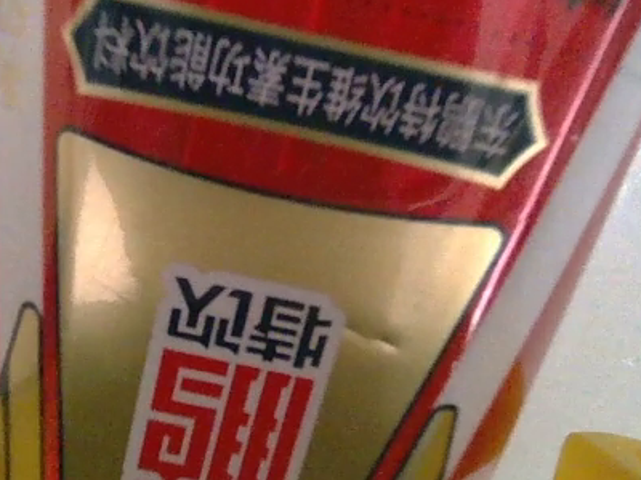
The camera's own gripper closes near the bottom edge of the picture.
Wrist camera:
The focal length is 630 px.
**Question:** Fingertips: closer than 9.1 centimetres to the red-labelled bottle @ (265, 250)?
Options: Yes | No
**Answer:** Yes

